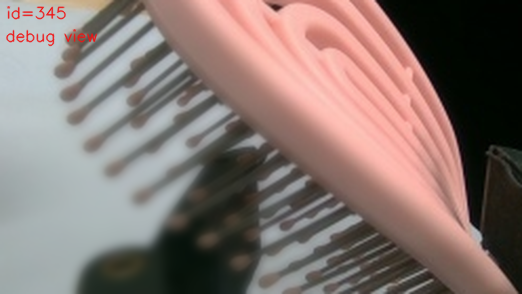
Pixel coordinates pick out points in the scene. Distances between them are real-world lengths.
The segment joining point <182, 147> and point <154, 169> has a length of 3.2 centimeters.
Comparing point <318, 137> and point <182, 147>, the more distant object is point <182, 147>.
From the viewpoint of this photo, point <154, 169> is 28.3 centimeters away.
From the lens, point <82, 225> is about 23.1 centimeters away.
